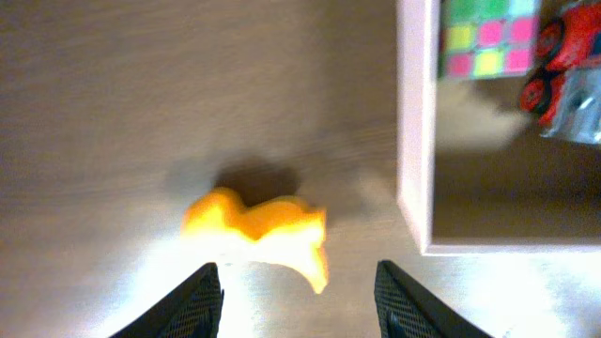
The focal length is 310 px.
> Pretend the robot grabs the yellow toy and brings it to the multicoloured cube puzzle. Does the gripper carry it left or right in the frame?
right
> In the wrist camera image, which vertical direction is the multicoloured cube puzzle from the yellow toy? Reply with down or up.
up
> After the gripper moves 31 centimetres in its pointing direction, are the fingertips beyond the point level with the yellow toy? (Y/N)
Y
